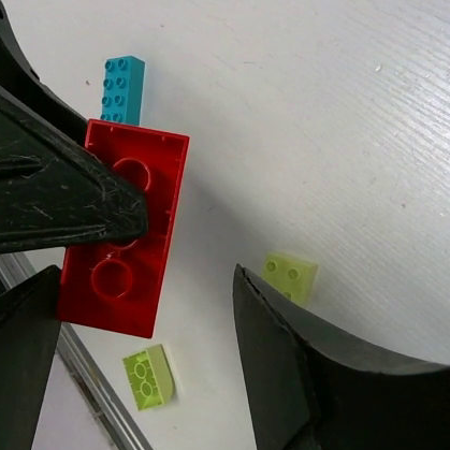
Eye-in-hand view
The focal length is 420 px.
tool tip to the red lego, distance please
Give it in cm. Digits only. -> 2.1
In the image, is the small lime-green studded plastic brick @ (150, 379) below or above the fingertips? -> below
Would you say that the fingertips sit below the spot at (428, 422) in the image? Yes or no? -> no
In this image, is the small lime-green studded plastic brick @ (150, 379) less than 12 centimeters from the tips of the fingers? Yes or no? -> no
